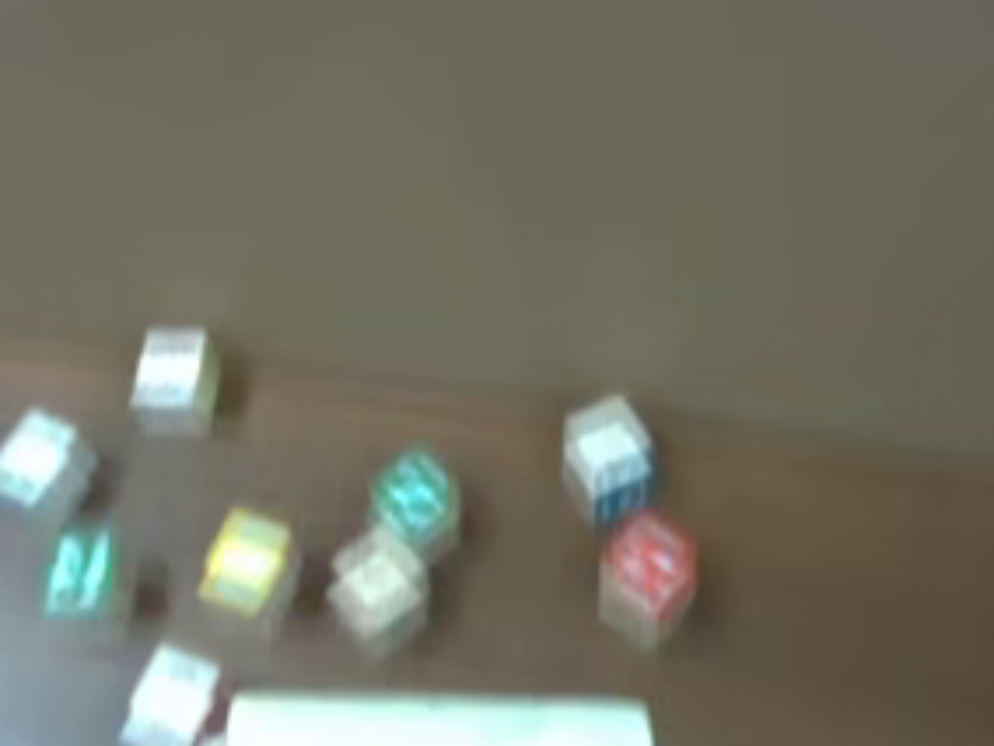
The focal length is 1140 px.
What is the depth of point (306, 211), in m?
0.476
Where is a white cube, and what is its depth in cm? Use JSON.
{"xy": [180, 365], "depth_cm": 55.9}
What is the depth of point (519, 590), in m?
0.515
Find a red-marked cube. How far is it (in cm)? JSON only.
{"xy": [645, 593], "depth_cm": 47.9}
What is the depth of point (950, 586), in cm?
49.8
